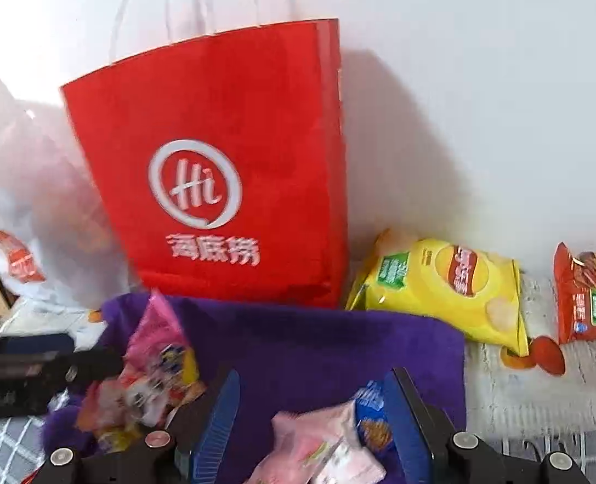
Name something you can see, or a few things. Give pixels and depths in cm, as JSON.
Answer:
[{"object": "red bag", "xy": [223, 190], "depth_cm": 26.1}, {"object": "towel", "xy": [305, 343], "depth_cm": 30.2}, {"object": "blue packet", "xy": [373, 417], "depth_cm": 22.6}, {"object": "yellow chips bag", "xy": [447, 289], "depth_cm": 30.1}]

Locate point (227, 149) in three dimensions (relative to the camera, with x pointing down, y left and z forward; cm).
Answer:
(-6.8, 5.1, 23.6)

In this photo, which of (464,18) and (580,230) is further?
(580,230)

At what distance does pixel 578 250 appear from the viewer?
0.33m

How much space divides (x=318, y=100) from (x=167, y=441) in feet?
0.63

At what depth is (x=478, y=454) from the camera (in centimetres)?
5.9

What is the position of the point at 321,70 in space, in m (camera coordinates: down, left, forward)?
(-0.105, -0.013, 0.188)

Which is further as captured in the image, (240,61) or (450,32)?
(450,32)

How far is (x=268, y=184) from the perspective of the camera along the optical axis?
24.8 centimetres

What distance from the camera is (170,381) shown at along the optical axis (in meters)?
0.23

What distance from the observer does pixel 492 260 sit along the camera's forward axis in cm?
32.1

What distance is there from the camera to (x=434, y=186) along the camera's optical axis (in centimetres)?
33.9

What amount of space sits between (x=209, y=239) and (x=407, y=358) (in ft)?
0.67

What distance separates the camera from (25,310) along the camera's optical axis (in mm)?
391

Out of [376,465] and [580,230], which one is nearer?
[376,465]

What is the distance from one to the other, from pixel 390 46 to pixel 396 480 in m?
0.36

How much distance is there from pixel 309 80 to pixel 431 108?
16.1 cm

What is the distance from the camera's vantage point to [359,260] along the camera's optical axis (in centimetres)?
40.3
